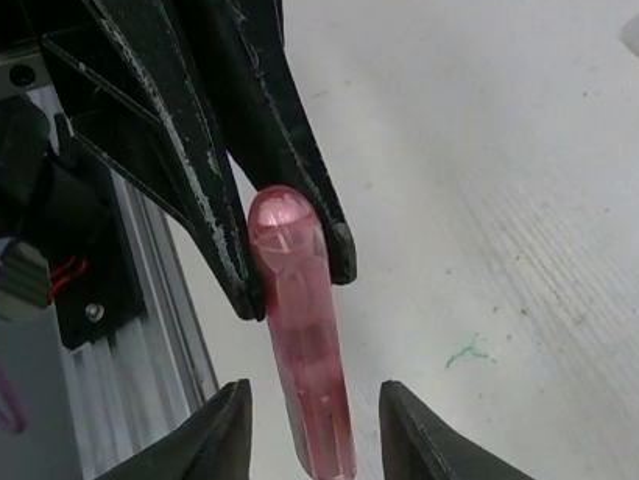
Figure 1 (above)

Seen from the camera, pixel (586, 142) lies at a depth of thirty-seven centimetres.
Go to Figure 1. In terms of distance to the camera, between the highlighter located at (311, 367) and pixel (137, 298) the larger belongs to pixel (137, 298).
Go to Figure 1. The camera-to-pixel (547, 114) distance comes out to thirty-eight centimetres.
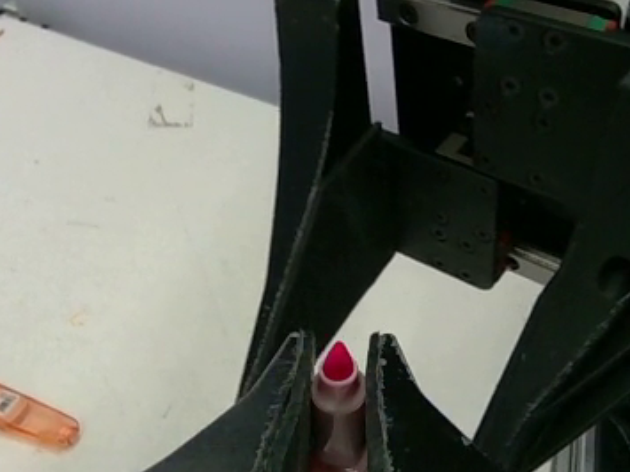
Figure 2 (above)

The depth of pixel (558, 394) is fifteen centimetres.
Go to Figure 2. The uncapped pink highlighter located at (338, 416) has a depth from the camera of twelve centimetres.
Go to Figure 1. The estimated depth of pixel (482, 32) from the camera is forty-three centimetres.
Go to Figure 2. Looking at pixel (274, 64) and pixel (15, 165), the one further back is pixel (274, 64).
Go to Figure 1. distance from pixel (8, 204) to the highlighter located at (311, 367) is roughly thirty-four centimetres
